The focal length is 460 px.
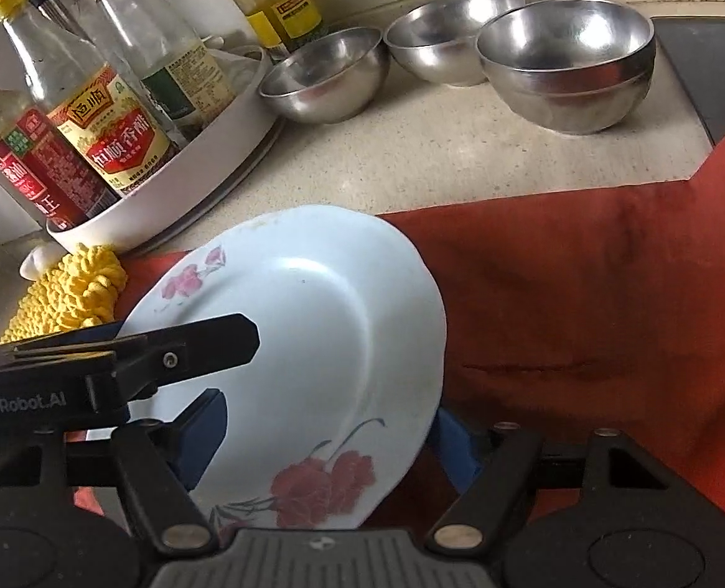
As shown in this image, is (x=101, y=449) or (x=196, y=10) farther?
(x=196, y=10)

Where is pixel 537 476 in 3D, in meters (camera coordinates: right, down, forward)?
(0.036, 0.036, 0.084)

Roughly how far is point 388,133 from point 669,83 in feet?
0.70

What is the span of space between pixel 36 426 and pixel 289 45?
417 mm

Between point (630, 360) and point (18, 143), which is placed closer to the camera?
point (630, 360)

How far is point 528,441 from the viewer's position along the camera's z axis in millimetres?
88

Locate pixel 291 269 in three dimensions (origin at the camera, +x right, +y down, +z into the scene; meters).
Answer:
(-0.028, -0.010, 0.183)

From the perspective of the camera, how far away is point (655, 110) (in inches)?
9.06

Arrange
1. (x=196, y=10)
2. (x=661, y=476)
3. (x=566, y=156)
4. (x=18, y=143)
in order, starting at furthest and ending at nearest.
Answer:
(x=196, y=10)
(x=18, y=143)
(x=566, y=156)
(x=661, y=476)

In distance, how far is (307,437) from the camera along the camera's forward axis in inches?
5.65

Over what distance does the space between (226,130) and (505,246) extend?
0.25 meters

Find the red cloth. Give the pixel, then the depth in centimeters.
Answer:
[629,296], 16.9 centimeters

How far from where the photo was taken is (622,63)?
0.597 ft

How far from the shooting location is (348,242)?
0.17 m

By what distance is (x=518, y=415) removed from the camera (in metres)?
0.16

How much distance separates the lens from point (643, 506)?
0.06 metres

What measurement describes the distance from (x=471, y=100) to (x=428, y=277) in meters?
0.22

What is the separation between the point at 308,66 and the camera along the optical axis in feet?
1.24
